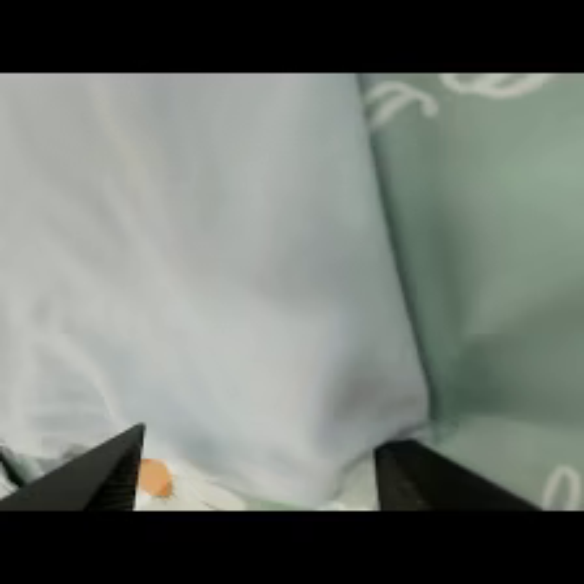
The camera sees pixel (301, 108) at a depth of 0.14 metres.
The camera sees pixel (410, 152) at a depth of 0.13 metres.
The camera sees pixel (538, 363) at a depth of 0.14 metres.
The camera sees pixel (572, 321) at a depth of 0.13 metres.
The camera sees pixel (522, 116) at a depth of 0.12 metres.
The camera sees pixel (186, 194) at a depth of 0.17 metres.
